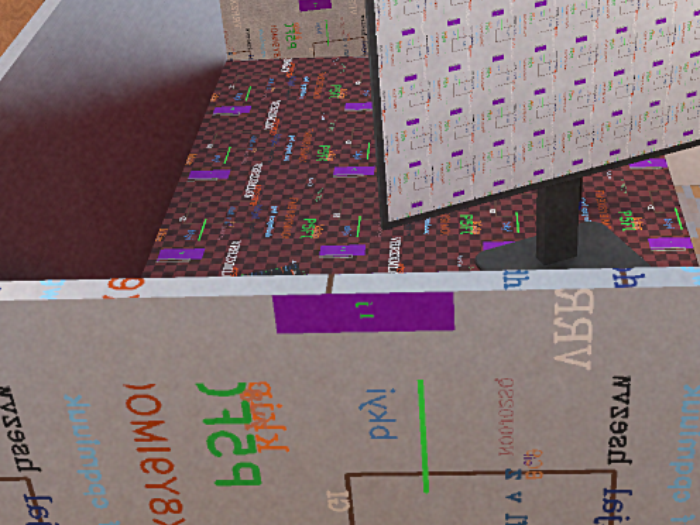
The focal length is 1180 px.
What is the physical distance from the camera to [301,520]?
0.788 metres

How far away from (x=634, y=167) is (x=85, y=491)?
1.362m

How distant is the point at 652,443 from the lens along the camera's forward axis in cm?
73.0

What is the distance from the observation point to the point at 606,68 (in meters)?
1.556

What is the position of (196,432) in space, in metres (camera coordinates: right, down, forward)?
(-0.096, 0.107, 0.751)

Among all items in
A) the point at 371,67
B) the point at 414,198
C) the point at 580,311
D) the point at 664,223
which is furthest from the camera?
the point at 664,223

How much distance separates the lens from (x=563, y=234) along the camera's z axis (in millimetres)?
1689

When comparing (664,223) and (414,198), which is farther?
(664,223)

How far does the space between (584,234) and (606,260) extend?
0.244 ft

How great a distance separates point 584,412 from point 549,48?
2.875ft

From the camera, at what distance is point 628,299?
671mm

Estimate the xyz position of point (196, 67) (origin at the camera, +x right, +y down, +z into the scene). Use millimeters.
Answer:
(-279, -356, 2167)

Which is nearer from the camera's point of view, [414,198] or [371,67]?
[371,67]

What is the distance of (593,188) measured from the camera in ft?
6.226

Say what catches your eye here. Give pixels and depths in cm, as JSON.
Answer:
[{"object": "monitor", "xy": [555, 74], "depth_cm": 153.1}]

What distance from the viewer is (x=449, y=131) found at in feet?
4.972

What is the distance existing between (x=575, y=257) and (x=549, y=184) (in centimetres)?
15.0

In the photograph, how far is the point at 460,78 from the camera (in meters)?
1.481
